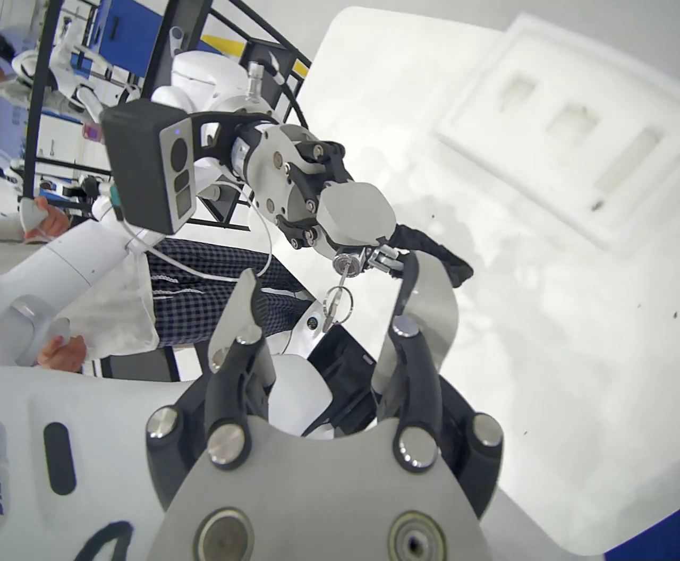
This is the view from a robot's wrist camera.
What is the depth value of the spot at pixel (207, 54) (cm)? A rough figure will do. 25
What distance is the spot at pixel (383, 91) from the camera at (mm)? 507
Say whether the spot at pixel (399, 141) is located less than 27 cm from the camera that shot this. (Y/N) N
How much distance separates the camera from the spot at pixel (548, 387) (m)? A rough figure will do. 0.36
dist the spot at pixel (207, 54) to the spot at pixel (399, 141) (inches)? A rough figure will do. 14
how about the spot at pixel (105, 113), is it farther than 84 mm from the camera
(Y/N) Y
